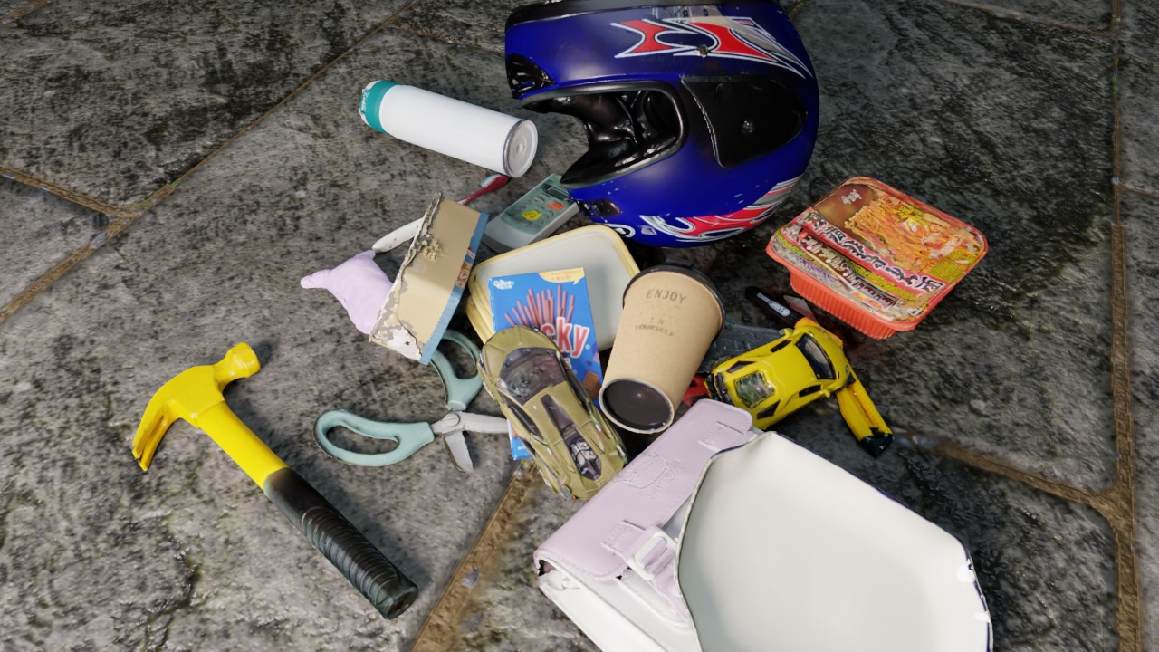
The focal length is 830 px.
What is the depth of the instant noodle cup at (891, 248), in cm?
83.8
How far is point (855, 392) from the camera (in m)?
0.77
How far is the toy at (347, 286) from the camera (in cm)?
80.3
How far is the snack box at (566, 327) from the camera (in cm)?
71.4
